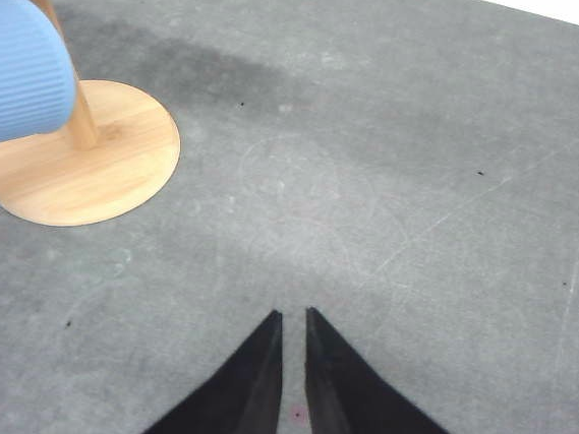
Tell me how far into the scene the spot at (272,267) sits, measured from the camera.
Looks like 33.6 centimeters.

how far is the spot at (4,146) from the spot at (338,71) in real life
Approximately 30.5 centimeters.

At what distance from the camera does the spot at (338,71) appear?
It's roughly 46.7 centimeters from the lens.

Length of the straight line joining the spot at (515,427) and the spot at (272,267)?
About 18.7 centimeters, straight-line.

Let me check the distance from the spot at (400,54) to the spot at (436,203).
Roughly 19.7 centimeters in a straight line.

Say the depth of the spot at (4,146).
Depth: 35.8 centimeters.

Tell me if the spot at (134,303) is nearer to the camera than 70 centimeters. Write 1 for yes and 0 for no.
1

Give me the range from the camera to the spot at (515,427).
The camera is 28.9 centimeters from the spot at (515,427).

